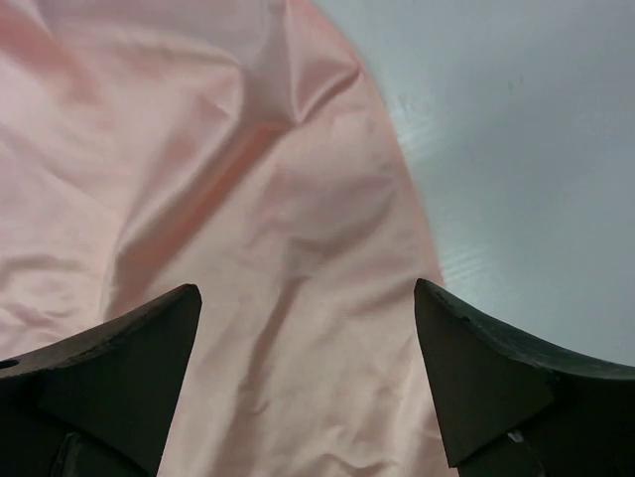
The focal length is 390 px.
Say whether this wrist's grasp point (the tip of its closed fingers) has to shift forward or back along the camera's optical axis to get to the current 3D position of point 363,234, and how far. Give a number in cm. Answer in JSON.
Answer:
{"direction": "forward", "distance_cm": 9.3}

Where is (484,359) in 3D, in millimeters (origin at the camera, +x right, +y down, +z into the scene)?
(37, 26, 87)

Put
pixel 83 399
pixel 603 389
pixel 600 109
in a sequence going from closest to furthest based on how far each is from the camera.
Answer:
1. pixel 603 389
2. pixel 83 399
3. pixel 600 109

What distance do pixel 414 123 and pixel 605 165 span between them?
11.5cm

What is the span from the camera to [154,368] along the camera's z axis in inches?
4.26

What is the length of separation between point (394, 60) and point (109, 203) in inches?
7.72

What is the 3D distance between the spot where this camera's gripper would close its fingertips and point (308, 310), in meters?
0.105

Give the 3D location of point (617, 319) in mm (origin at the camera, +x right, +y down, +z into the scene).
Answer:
(184, 48, 240)

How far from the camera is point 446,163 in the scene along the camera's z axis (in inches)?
9.15

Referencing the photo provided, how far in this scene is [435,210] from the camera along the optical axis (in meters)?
0.237

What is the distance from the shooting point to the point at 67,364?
7.5 centimetres

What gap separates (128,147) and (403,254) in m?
0.183

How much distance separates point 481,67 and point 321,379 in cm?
21.4

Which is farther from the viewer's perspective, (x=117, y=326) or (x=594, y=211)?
(x=594, y=211)

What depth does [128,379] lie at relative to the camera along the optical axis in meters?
0.094

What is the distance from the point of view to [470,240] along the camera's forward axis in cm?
23.9

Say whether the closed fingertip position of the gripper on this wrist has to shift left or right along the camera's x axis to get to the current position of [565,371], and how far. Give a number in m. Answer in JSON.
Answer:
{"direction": "right", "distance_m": 0.047}

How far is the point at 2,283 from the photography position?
0.856 feet

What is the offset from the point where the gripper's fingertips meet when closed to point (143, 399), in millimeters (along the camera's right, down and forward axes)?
(-41, 22, -47)

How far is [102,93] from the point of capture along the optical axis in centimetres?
23.9

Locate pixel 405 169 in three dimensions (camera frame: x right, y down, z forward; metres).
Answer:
(0.051, -0.043, 0.234)

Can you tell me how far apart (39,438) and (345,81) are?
21.7cm

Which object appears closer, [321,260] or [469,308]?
[469,308]

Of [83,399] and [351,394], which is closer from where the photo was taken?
[83,399]

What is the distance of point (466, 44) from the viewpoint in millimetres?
223

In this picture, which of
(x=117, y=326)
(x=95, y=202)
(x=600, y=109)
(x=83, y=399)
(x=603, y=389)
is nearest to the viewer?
(x=603, y=389)

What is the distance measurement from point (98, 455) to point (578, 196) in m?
0.260
